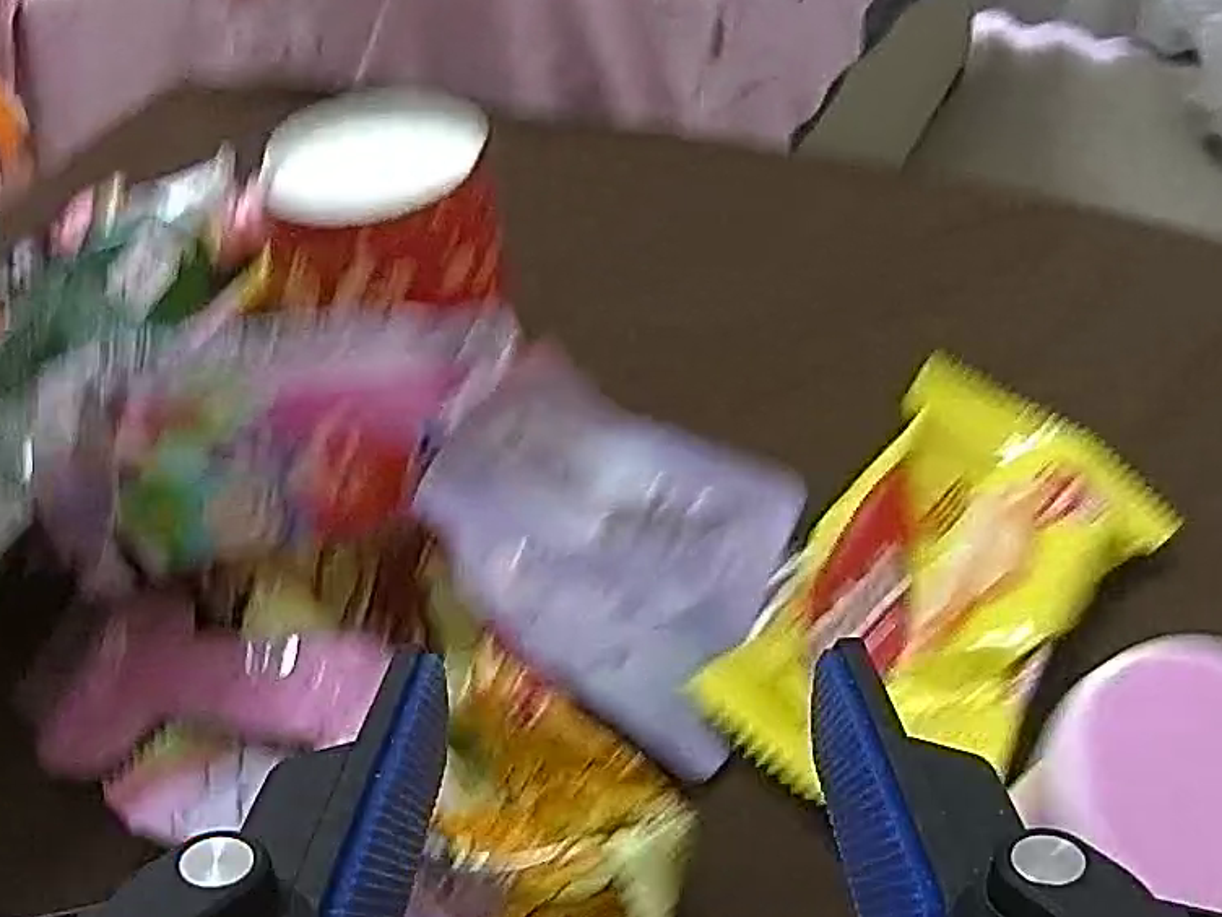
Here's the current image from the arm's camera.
1. In a horizontally mirrored copy of this shot, the pink lid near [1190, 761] sits on which side of the red cup, left or right?
left
2. If the camera pans left, will the yellow wrapper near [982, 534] drift toward the middle of the frame?
no
3. To drag the pink lid toward the middle of the image, which side of it do you hold, left or right?
left
4. If the red cup slides left in the image, does the sideways gap between it and the yellow wrapper get smaller?
no
5. Tearing strips off a print of this image starting at its bottom, which of the red cup or the yellow wrapper is torn away first?
the yellow wrapper
6. If this image were a map with north pointing down, which of the pink lid or the red cup would lie further north?
the pink lid
